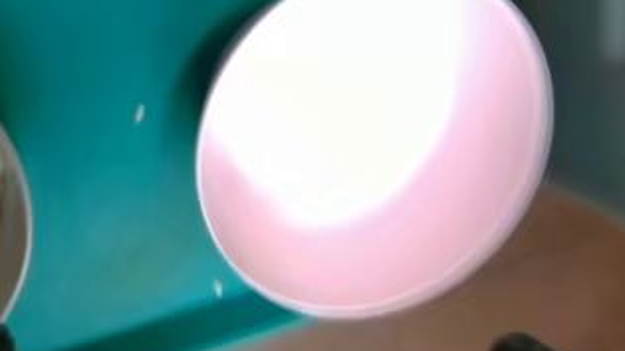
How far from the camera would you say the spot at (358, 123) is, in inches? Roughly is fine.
I'd estimate 9 inches.
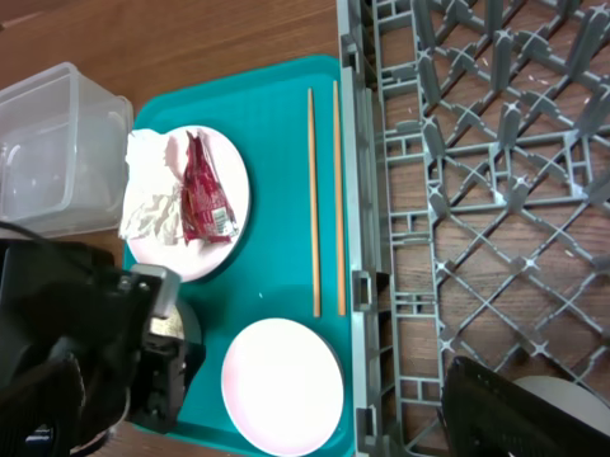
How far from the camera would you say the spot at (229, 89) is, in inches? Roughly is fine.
I'd estimate 19 inches.
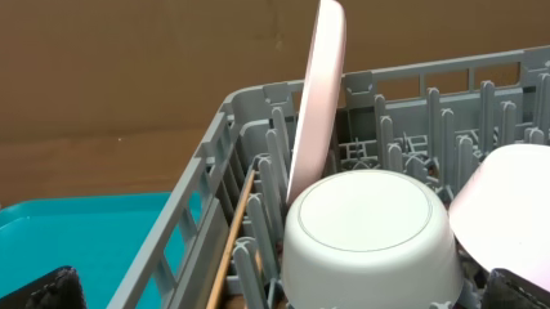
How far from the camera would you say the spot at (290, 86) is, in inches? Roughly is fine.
I'd estimate 19 inches.
